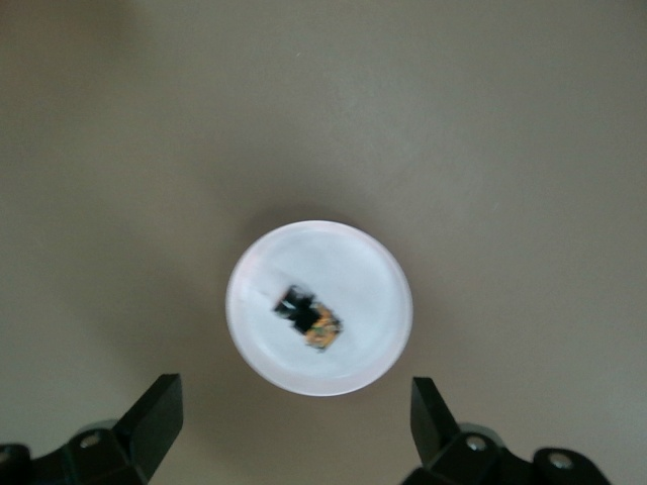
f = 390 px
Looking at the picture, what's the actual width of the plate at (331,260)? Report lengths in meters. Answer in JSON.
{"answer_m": 0.189}
